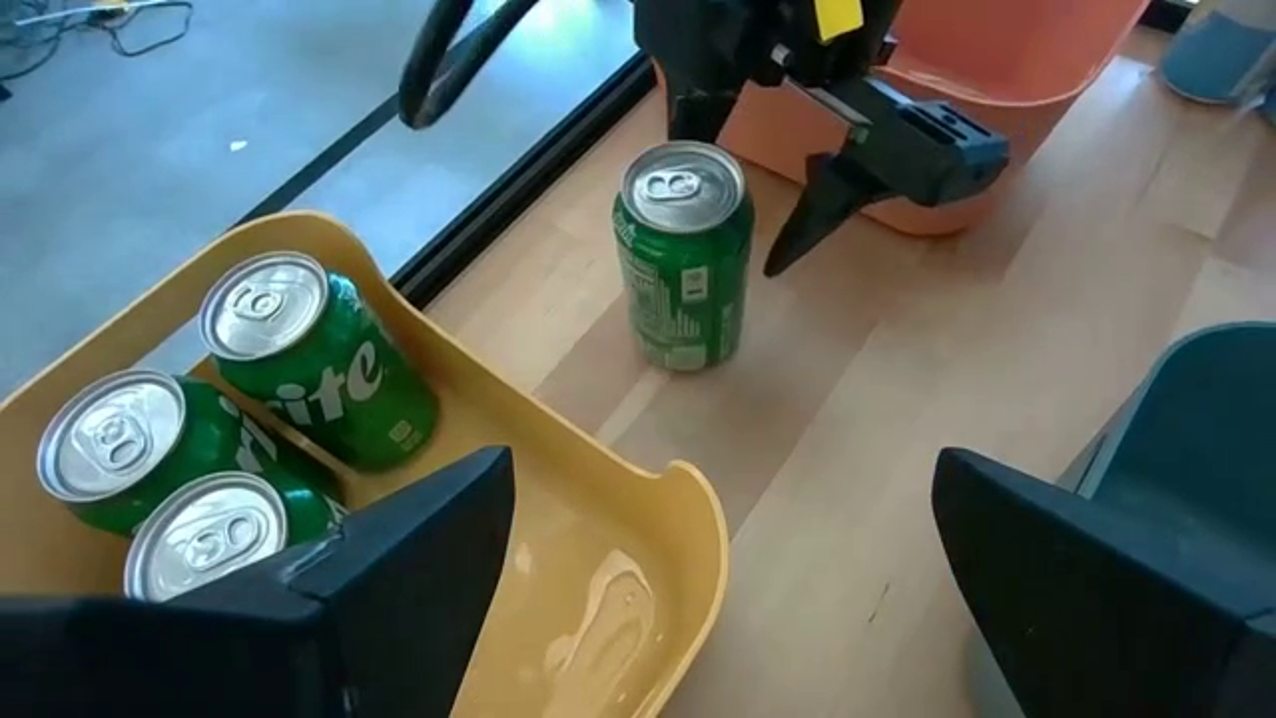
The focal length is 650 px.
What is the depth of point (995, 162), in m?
0.22
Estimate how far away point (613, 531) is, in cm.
33.0
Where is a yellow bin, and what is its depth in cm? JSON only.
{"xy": [613, 579], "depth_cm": 31.9}
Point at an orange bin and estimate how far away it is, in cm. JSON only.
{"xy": [999, 56], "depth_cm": 44.6}
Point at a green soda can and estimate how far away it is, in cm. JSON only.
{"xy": [308, 356], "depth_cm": 26.4}
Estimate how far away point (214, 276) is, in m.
0.29
